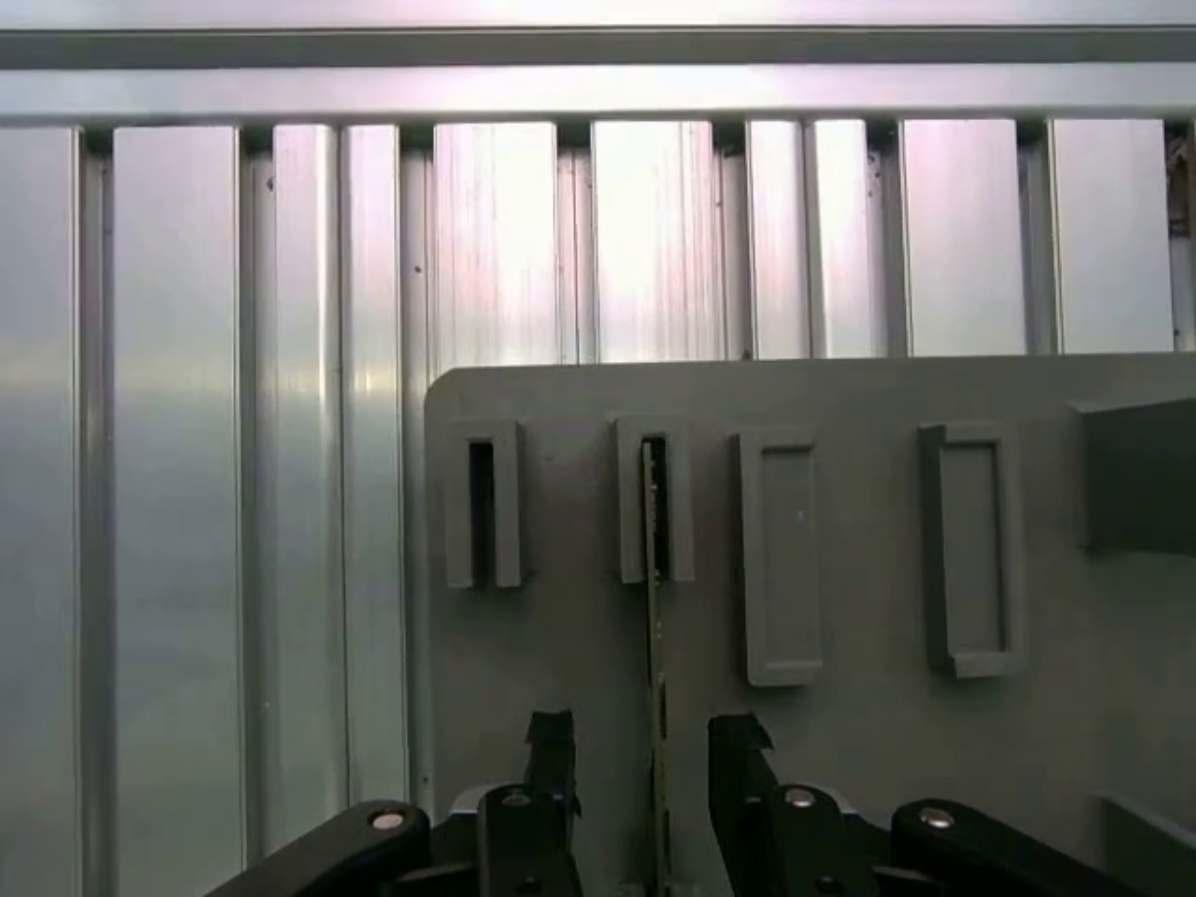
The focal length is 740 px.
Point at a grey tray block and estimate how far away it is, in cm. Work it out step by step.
Location: (1140, 447)
Endpoints: (1138, 404), (1138, 550)
Apparent size = 550 - 404 = 146 px
Actual size: about 3.3 cm
Distance = focal length * actual size / apparent size = 740 * 3.3 / 146 = 16.7 cm
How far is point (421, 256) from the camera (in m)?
0.188
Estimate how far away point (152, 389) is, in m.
0.183
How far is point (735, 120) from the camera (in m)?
0.190
